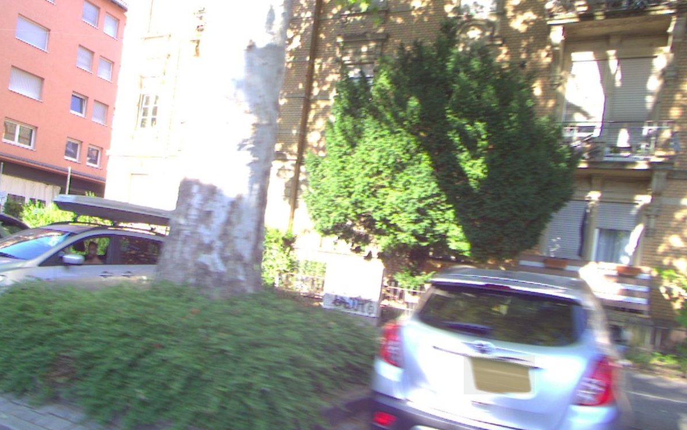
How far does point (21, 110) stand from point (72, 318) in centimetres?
3115

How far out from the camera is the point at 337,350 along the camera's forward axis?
6131mm

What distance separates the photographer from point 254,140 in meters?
6.21

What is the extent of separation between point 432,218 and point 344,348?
24.3 ft

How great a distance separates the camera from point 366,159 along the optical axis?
1330cm

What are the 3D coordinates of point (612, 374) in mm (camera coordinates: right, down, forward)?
(1723, 998, 3835)

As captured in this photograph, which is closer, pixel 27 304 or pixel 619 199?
pixel 27 304

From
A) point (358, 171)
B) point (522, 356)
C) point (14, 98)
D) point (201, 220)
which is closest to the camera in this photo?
point (522, 356)

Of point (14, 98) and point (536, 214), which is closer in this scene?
point (536, 214)

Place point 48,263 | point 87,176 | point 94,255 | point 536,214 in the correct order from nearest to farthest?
point 48,263 → point 94,255 → point 536,214 → point 87,176

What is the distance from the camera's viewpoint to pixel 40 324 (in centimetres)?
487

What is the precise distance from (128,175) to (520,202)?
16.5 m

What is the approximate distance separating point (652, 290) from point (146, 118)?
1938 cm

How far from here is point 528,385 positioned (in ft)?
12.6

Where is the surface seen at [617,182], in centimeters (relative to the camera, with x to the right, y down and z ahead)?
(691, -75, 1551)

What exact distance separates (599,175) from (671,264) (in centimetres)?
264

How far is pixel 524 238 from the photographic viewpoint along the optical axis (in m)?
12.7

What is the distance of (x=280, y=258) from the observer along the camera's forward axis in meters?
15.0

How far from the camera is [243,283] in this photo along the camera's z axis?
607 cm

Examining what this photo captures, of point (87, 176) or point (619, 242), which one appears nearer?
point (619, 242)

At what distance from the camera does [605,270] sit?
13.7 meters

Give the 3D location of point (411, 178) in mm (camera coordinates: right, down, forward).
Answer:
(1450, -749, 12790)

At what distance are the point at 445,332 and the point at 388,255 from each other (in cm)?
1366
